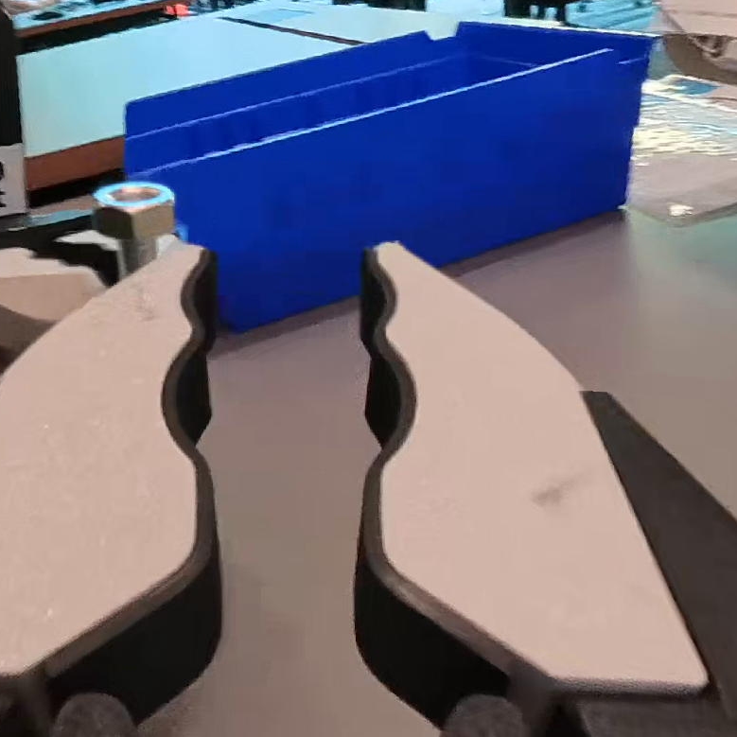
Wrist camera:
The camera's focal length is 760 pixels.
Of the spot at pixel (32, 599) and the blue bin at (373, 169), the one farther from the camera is the blue bin at (373, 169).
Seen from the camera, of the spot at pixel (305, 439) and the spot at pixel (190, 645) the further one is the spot at pixel (305, 439).
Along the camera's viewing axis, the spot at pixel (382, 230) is 42.0 centimetres out.
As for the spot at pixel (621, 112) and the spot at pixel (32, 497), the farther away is the spot at pixel (621, 112).
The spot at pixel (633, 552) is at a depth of 7.9 centimetres.
